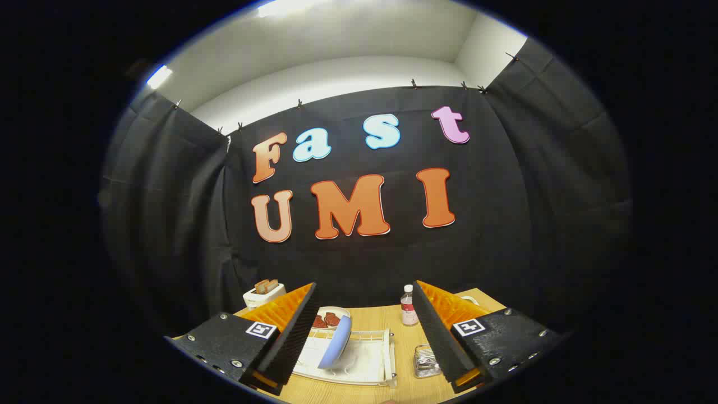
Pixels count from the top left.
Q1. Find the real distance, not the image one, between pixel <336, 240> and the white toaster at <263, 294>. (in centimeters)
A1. I get 42.3 centimeters.

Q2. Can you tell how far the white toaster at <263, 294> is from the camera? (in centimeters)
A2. It's 55.2 centimeters away.

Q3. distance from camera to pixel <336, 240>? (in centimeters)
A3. Roughly 81.3 centimeters.

